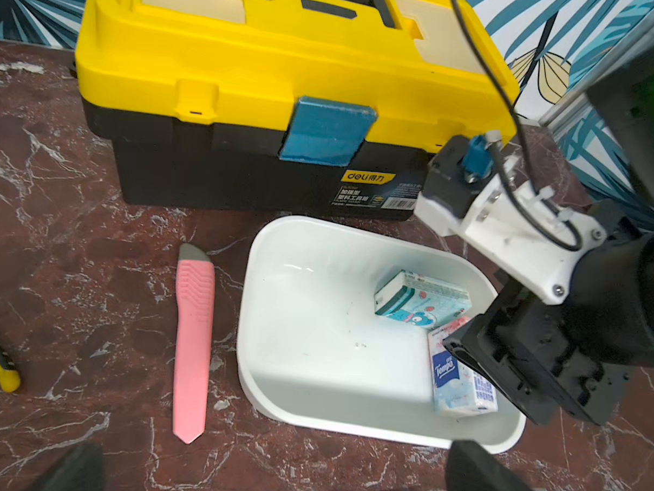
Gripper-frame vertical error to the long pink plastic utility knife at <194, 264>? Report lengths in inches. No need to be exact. It's 3in down in the gripper's frame.
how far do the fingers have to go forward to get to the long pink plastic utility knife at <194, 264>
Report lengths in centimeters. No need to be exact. I'd say 23cm.
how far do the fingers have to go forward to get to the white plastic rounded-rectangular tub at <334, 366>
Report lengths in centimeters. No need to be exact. I'd say 19cm.
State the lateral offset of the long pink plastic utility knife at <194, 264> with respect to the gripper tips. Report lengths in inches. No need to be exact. I'd say 3in left.
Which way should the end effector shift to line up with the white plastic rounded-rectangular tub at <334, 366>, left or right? Right, as far as I can tell.
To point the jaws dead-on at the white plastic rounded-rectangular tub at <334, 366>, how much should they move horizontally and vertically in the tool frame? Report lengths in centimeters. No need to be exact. The gripper should go 6cm right and 15cm down.
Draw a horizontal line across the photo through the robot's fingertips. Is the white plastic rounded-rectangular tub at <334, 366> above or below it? The white plastic rounded-rectangular tub at <334, 366> appears above the robot's fingertips in the photo.
